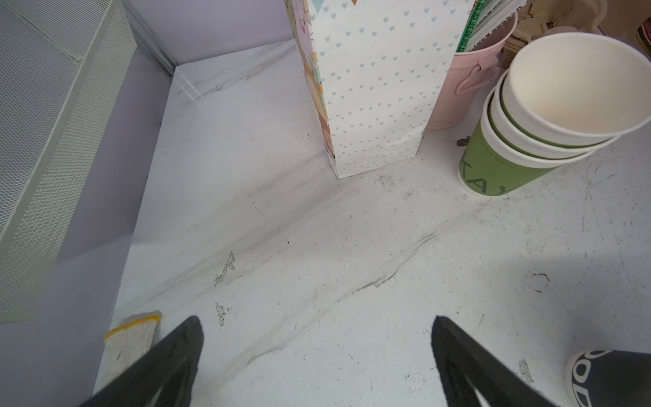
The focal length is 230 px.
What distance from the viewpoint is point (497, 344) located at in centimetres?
23.5

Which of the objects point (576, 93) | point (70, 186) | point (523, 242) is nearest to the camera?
point (576, 93)

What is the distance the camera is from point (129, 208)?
1.265 ft

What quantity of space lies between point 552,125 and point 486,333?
0.198 m

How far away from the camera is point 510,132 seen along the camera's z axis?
7.20 inches

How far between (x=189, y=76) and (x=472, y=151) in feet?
1.752

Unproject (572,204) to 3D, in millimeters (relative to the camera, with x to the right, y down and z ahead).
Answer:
(293, 4, 265)

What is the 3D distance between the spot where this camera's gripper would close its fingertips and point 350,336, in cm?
19.9

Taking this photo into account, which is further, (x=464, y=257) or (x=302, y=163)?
(x=302, y=163)

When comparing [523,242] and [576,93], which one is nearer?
[576,93]

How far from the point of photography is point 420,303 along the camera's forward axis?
26.1 centimetres

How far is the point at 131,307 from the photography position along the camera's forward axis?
332mm

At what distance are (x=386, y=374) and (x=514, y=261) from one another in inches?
7.27

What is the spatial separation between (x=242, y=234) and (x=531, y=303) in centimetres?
35.4

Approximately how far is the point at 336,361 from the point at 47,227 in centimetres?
30.1

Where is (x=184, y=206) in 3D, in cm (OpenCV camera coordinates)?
(-21.9, 0.9, 37.3)

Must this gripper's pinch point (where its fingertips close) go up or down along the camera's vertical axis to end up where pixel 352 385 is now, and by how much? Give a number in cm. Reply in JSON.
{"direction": "down", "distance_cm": 13.6}

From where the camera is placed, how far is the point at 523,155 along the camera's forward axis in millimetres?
186

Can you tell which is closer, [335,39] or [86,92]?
[335,39]

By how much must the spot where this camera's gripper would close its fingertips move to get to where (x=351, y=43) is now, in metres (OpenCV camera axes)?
(0.024, -0.155, 0.069)

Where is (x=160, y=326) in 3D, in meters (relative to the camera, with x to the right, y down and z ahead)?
(-0.217, 0.161, 0.314)

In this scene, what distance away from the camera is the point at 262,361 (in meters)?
0.273

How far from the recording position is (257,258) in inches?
12.54

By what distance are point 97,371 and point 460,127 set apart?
59.4 cm

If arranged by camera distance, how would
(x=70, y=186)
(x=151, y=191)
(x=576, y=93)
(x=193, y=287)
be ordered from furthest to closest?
1. (x=151, y=191)
2. (x=193, y=287)
3. (x=70, y=186)
4. (x=576, y=93)

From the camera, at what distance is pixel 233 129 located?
40.9 cm

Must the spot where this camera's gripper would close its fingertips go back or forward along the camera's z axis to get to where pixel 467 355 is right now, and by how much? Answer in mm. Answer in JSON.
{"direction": "back", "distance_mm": 20}
